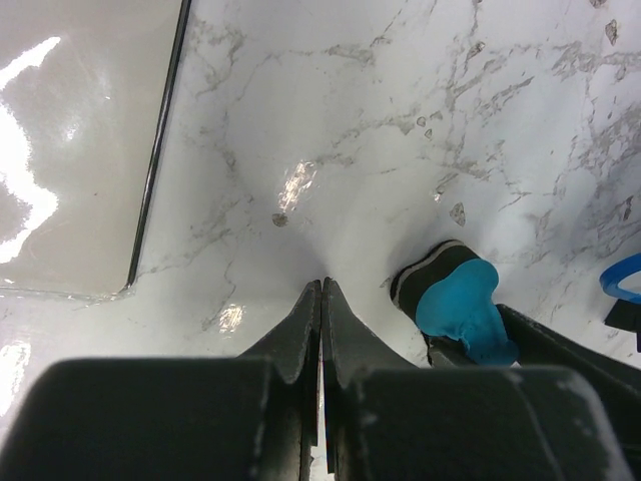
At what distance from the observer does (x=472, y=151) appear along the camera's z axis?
0.495 ft

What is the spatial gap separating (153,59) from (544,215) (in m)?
0.167

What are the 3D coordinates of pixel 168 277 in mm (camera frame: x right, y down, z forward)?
(-53, 12, 132)

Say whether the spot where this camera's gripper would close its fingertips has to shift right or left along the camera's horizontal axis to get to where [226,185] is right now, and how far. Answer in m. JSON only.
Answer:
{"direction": "left", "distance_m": 0.030}

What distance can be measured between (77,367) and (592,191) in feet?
0.689

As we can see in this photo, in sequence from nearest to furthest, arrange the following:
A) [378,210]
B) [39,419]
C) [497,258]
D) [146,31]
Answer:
1. [39,419]
2. [146,31]
3. [378,210]
4. [497,258]

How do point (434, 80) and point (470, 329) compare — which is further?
point (470, 329)

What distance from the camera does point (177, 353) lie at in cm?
14.5

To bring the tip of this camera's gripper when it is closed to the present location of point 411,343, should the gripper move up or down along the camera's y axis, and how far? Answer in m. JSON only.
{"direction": "down", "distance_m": 0.028}

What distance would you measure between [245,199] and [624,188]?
0.592 feet

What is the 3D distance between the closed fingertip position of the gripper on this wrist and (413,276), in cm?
3.7

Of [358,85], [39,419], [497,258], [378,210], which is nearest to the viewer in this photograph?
[39,419]

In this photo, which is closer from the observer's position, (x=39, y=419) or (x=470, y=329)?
(x=39, y=419)

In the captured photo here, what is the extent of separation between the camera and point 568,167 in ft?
0.559

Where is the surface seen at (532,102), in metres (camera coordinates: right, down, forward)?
(0.080, -0.054, 0.151)

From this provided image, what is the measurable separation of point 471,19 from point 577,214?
10.8 centimetres

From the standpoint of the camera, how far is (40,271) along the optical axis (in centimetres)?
11.6

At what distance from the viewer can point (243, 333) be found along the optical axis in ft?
0.493

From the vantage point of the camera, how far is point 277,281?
5.75 inches

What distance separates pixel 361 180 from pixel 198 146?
5.6 cm

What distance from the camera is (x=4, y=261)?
0.367 feet

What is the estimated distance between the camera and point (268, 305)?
14.9cm

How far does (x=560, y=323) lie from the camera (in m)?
0.214

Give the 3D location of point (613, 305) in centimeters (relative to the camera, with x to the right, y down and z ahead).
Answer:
(16.5, 3.6, 22.3)

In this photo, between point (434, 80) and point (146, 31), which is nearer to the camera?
point (146, 31)

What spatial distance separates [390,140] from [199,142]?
0.064 meters

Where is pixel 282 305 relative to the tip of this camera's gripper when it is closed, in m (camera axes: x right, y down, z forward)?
(-0.015, 0.006, 0.002)
